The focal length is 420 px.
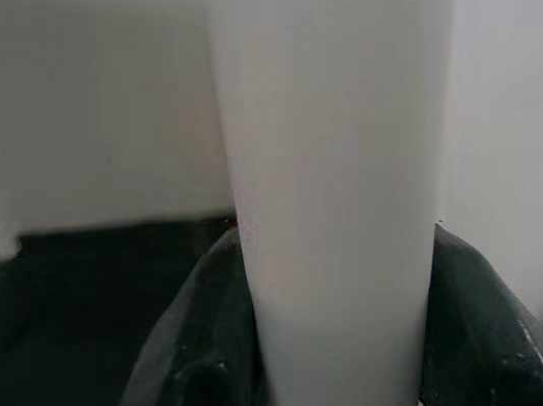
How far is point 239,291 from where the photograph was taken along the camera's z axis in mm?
66

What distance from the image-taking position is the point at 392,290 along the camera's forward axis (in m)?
0.06

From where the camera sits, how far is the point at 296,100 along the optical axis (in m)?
0.06

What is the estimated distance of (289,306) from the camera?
6.4 cm

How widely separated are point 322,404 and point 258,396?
0.038ft

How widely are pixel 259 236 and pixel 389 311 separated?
23 mm

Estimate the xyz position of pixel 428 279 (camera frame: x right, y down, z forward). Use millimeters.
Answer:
(26, 13, 67)

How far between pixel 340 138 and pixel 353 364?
3.6cm

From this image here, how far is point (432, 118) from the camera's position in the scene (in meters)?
0.06

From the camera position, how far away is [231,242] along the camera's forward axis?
75 mm

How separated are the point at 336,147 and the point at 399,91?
11 mm

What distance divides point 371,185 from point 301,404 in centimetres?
4.0

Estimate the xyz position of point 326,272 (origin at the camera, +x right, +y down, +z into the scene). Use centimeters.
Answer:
(0.8, 1.0, 6.0)

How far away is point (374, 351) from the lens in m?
0.07

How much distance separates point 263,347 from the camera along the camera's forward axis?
0.07m

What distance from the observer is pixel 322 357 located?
0.07 metres

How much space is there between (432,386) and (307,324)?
2.6cm

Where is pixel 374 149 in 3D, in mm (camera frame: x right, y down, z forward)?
(14, -7, 56)
